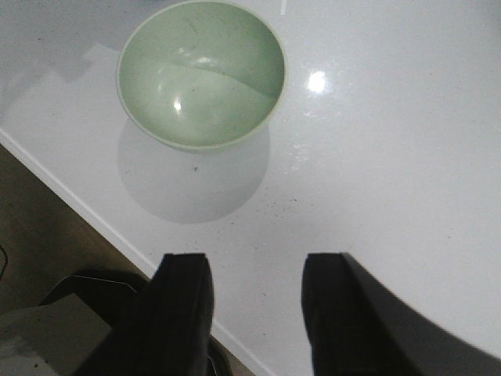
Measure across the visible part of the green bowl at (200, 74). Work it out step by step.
Physical size: about 13.0 cm
Edge pixels: (117, 75), (284, 75)
Apparent size = 284 - 117 = 167 px
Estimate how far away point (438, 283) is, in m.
0.310
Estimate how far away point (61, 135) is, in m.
0.353
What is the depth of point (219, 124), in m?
0.352
